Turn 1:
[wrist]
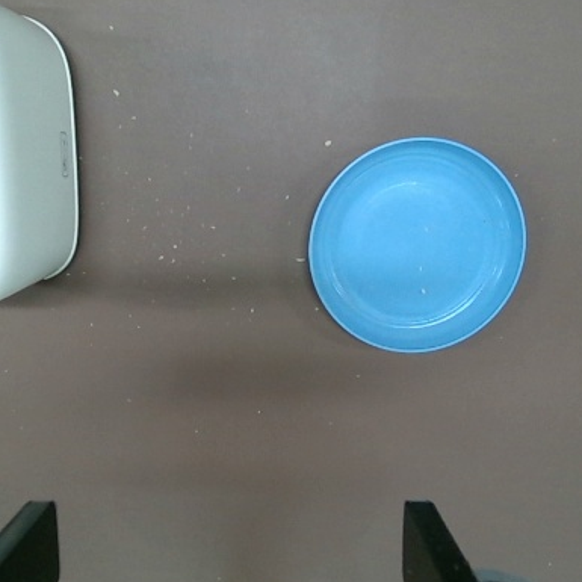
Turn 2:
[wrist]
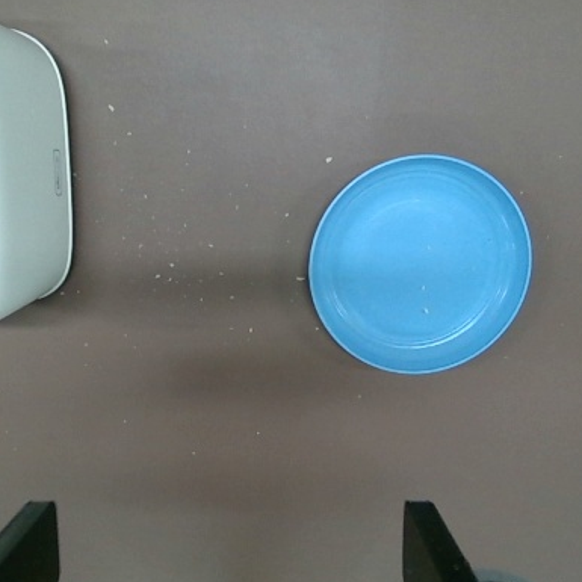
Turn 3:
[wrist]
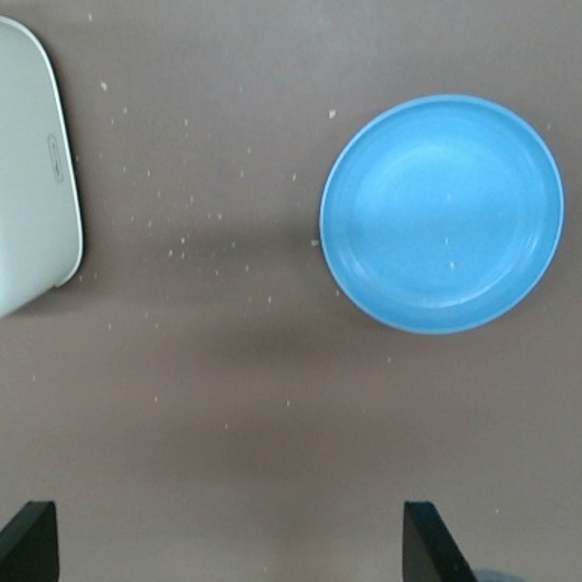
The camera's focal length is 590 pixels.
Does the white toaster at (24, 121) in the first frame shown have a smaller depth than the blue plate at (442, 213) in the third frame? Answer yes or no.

Yes

